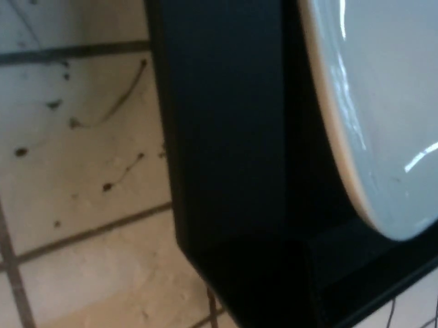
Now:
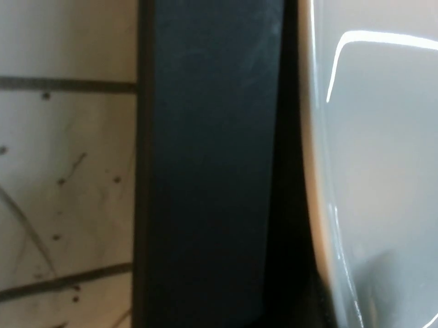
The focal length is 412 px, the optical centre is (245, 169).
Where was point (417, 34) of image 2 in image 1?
out of view
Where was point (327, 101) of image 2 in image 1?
out of view
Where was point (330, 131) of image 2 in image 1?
out of view
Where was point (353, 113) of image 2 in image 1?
out of view
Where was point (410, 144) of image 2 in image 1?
out of view
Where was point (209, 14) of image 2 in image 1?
out of view
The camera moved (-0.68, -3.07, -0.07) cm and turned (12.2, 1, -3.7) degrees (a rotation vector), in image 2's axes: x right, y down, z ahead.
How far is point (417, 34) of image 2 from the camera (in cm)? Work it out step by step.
In image 1: out of view, so can't triangulate
Depth by eye ≈ 13.6 cm
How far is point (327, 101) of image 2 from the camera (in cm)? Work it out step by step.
In image 1: out of view, so can't triangulate
Depth by eye ≈ 11.8 cm
